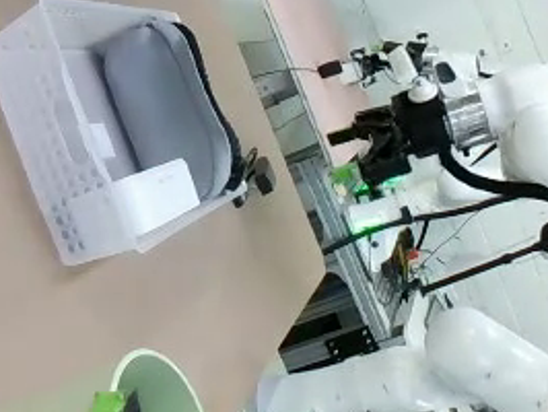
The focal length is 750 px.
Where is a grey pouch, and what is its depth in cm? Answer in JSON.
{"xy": [155, 77], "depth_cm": 73.1}
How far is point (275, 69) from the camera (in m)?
2.237
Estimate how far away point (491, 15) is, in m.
3.187
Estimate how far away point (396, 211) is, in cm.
223.1
